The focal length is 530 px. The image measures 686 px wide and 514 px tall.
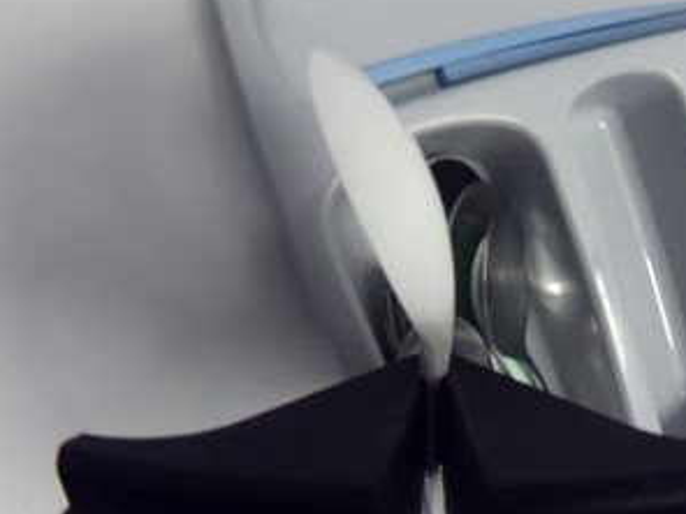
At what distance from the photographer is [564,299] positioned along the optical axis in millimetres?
139

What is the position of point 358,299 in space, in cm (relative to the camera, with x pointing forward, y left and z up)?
(12.6, -0.3, -1.0)

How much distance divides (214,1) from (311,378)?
0.369 feet

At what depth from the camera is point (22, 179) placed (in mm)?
150

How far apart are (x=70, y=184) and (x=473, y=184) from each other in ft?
0.41

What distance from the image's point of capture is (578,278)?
0.13 meters

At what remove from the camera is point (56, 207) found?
0.497 feet

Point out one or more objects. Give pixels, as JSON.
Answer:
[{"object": "white spoon-like utensil", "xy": [381, 207]}, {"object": "blue utensil", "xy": [534, 49]}]

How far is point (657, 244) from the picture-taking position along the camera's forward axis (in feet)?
0.50

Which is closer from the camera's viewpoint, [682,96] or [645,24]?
[682,96]

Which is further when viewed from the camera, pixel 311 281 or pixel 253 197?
pixel 253 197

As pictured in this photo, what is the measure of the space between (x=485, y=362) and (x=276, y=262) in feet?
0.22

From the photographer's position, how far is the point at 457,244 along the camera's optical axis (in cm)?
14.0

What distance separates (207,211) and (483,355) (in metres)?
0.09

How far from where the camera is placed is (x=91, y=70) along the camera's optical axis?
0.501 feet

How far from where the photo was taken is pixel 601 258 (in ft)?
0.41

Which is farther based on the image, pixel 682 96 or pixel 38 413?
pixel 38 413

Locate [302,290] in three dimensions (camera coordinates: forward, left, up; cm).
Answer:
(15.8, 1.2, -1.0)
